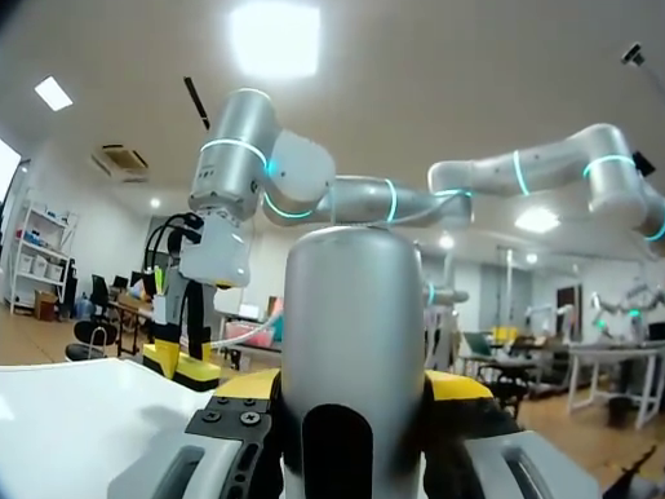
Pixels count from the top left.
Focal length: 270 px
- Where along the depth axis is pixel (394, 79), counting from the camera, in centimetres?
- 175.0 centimetres.
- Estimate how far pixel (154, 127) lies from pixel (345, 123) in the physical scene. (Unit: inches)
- approx 86.9 inches
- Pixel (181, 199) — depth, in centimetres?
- Maybe 436.5 centimetres.
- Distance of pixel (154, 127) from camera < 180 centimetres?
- nope
